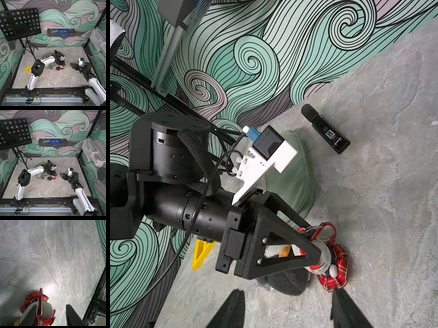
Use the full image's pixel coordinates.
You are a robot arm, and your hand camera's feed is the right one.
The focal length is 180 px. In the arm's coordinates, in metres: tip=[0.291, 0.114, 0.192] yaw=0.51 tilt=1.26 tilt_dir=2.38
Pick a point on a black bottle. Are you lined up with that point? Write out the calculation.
Black bottle: pixel (326, 134)
Spot straight below the gripper: (403, 297)
Error right in the picture ≈ -0.045 m
Error up in the picture ≈ 0.260 m
Picture right, in the arm's axes = (cos(yaw), sin(yaw)) = (cos(0.51), sin(0.51)) = (0.873, 0.488)
Picture up, in the arm's axes = (-sin(yaw), cos(yaw)) = (-0.488, 0.873)
Move = error right * picture right + error up * picture up = -0.045 * (0.873, 0.488) + 0.260 * (-0.488, 0.873) = (-0.166, 0.205) m
Goal = tip + move = (0.291, 0.114) + (-0.166, 0.205) = (0.125, 0.319) m
Length of the move = sqrt((-0.166)^2 + 0.205^2) = 0.264 m
Lined up (within 0.02 m)? 0.264 >= 0.02, so no
